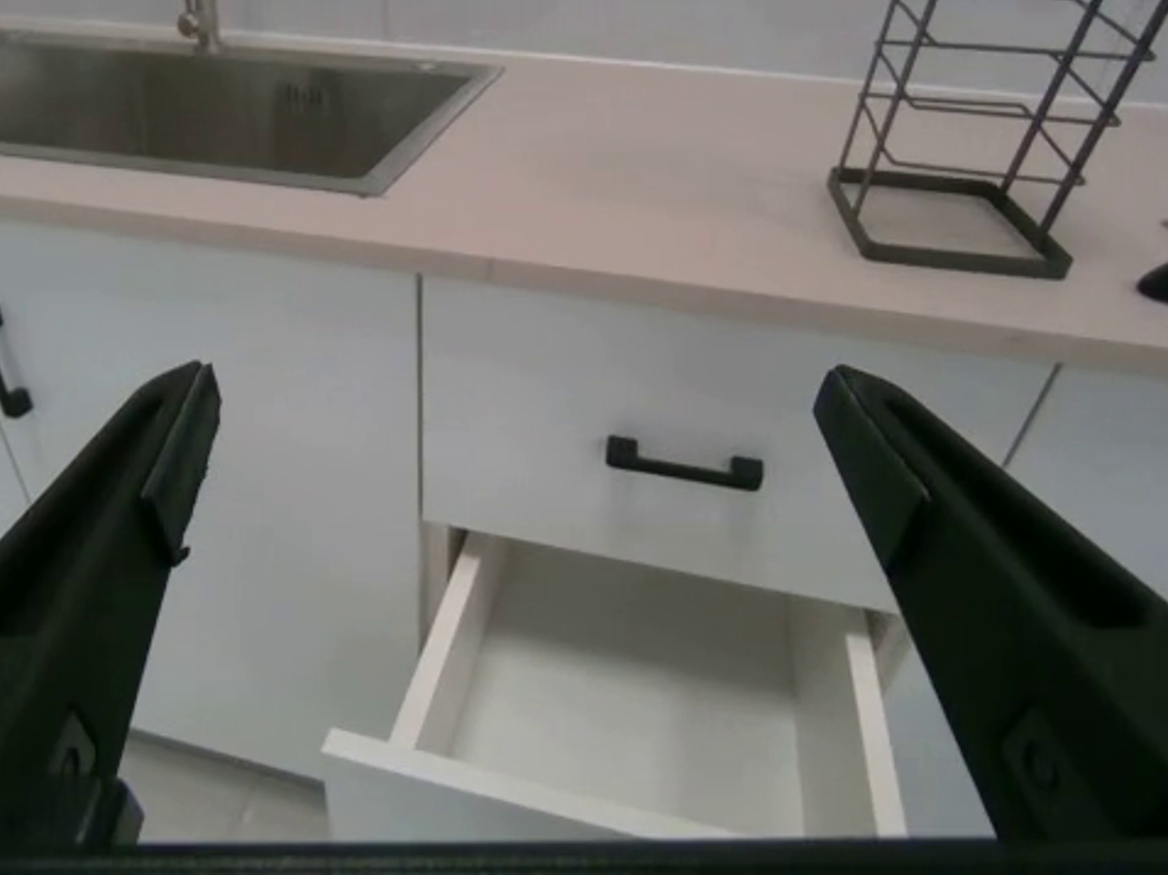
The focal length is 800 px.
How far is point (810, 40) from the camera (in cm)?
87.5
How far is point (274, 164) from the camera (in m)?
0.942
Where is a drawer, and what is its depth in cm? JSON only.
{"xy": [646, 702], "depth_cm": 71.2}
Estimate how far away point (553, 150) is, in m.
0.650
